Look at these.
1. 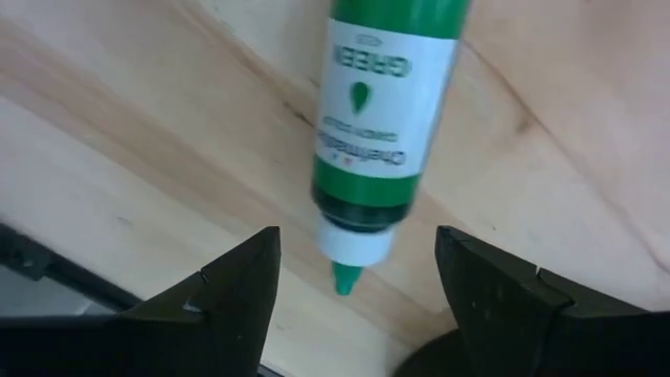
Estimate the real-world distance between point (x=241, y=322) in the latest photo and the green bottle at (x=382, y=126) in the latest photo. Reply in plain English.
Roughly 55 mm in a straight line.
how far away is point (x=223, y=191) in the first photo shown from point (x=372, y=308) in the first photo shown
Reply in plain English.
roughly 89 mm
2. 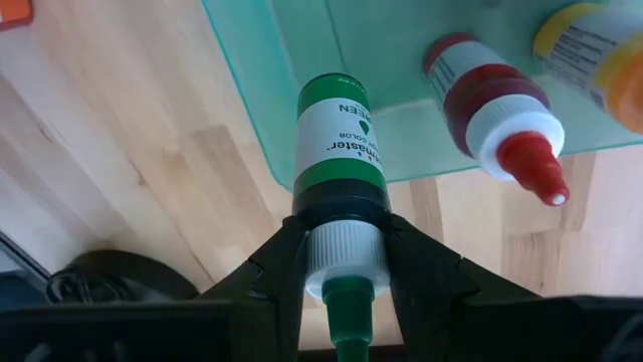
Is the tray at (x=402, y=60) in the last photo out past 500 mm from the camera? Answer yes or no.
No.
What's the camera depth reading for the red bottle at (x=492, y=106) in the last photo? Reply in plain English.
114 mm from the camera.
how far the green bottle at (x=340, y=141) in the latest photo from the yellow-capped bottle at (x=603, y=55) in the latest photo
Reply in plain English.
Estimated: 111 mm.
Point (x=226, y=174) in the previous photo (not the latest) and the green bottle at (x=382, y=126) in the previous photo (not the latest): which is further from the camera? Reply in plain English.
Point (x=226, y=174) in the previous photo (not the latest) is farther.
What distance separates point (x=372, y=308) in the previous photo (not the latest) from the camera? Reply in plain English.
Looks like 165 mm.
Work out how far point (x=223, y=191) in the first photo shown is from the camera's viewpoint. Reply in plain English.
I'd say 140 mm.
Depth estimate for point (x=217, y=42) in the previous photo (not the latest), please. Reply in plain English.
Approximately 112 mm.
